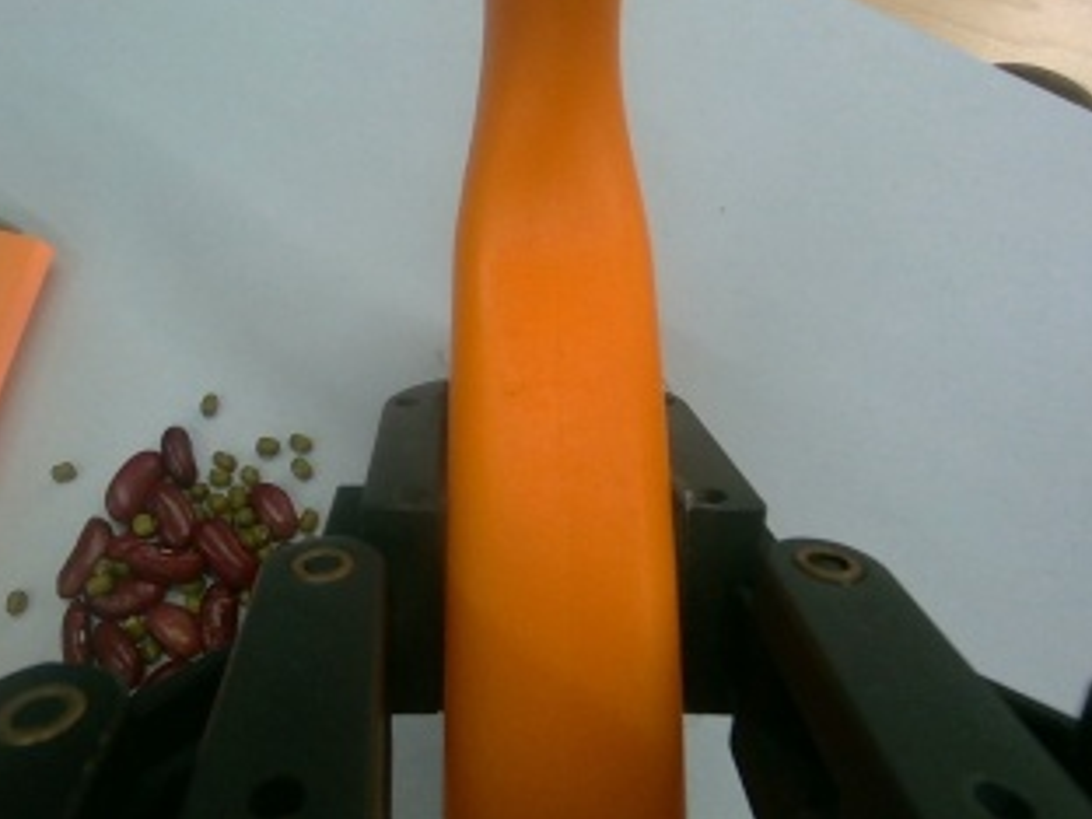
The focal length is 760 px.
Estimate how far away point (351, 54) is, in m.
0.222
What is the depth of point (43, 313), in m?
0.184
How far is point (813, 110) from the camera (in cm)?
21.6
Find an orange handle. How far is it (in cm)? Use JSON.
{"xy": [561, 586], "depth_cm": 7.3}
